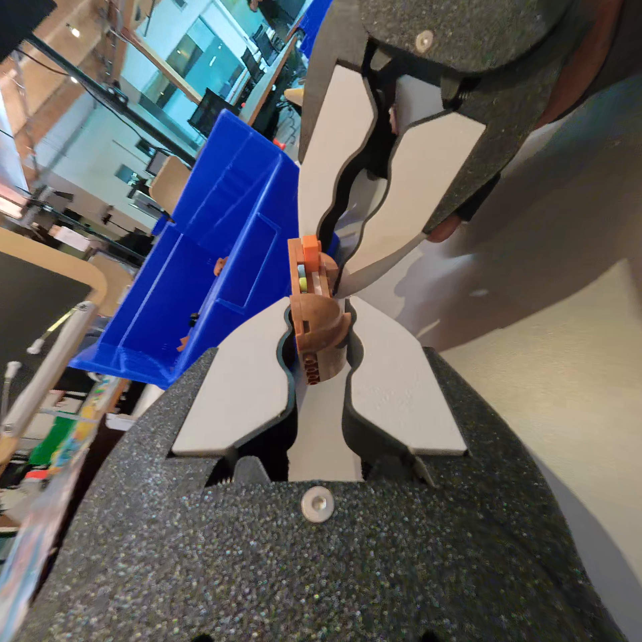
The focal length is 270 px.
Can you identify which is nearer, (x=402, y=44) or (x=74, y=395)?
(x=402, y=44)

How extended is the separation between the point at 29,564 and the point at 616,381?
1.793ft

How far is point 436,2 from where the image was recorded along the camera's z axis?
90 mm

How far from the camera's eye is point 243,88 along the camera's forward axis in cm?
461.3

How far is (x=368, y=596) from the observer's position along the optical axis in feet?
0.130

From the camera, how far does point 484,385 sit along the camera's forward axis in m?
0.144

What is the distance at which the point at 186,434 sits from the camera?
0.217 feet

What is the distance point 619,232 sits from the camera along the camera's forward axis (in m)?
0.132

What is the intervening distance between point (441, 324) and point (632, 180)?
0.115 m

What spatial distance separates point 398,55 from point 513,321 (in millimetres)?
134

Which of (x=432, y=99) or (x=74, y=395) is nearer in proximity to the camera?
(x=432, y=99)

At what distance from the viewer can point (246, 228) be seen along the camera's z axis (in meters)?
0.207

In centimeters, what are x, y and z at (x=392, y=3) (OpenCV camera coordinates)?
(2.5, -11.2, 9.5)

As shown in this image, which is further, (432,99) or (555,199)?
(555,199)

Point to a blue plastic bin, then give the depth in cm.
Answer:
(208,260), 45.4 cm

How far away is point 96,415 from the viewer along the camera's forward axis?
4.635 feet

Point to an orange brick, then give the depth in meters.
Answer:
[310, 250], 0.122 meters

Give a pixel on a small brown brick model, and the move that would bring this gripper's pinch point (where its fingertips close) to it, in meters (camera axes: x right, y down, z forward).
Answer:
(319, 328), offset (0.000, 0.012, -0.045)

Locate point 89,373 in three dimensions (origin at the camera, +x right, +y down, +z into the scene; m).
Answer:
(-1.822, 0.415, 2.122)

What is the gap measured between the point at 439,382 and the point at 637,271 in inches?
4.78
